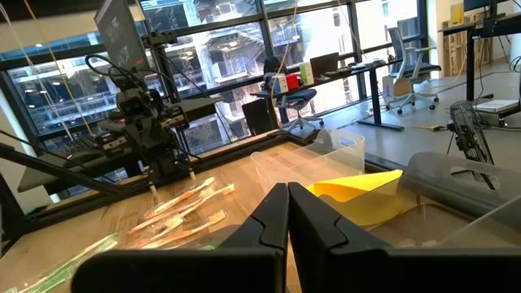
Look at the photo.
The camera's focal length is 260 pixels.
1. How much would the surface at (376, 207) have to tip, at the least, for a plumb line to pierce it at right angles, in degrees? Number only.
77
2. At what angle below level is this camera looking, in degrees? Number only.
18
